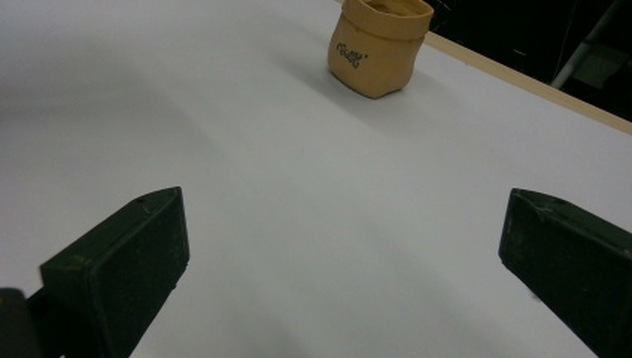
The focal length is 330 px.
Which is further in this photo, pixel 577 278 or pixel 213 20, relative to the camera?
pixel 213 20

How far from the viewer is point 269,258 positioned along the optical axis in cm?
17.8

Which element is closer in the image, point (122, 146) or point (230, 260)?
point (230, 260)

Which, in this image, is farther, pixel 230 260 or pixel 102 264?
pixel 230 260

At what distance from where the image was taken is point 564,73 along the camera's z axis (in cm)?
134.8

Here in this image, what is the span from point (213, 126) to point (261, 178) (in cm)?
6.7

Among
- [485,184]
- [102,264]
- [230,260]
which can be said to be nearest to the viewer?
[102,264]

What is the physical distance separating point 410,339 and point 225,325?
3.50 inches

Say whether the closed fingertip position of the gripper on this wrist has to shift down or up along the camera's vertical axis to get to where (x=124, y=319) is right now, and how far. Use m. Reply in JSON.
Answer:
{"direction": "down", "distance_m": 0.021}

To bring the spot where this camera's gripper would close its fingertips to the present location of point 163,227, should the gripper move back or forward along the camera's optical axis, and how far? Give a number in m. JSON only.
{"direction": "back", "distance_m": 0.035}

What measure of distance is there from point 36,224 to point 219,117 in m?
0.136

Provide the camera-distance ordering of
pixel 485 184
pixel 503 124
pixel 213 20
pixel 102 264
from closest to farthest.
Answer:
1. pixel 102 264
2. pixel 485 184
3. pixel 503 124
4. pixel 213 20

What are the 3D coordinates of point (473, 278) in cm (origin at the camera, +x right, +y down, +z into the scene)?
(9.0, 5.7, 18.4)

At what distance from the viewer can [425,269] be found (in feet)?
0.606

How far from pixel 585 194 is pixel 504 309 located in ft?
0.456

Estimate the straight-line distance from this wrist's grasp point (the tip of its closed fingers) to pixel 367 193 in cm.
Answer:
11.1

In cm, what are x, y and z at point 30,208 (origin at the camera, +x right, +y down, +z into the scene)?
(-16.2, 1.7, 18.3)

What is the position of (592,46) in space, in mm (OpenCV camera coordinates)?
(1088, -516, 1264)

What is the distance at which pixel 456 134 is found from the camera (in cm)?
28.1

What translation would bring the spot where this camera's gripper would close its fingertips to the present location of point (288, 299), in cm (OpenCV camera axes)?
(-2.2, 5.5, 5.1)

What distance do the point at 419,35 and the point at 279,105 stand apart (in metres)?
0.132

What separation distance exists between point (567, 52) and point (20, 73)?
1878 mm

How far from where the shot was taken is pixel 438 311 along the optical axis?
0.552 feet

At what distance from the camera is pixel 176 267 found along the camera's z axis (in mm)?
85

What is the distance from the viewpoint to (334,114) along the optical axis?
0.282 m

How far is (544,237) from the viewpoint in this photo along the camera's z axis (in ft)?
0.245

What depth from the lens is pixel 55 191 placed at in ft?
0.633
